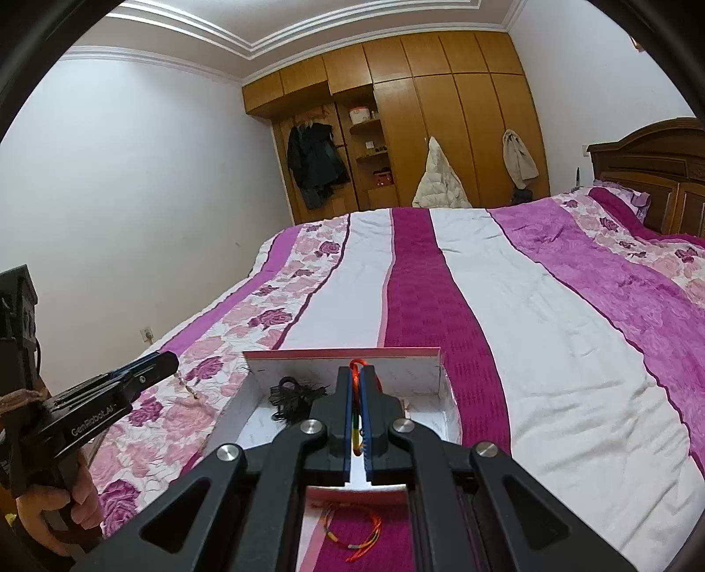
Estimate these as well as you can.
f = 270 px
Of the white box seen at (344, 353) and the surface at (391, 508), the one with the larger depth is the white box seen at (344, 353).
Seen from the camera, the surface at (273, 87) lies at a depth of 211.8 cm.
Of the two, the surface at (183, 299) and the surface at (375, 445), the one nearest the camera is the surface at (375, 445).
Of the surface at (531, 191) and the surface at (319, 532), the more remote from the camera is the surface at (531, 191).
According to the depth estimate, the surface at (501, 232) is 91.9 cm from the camera.
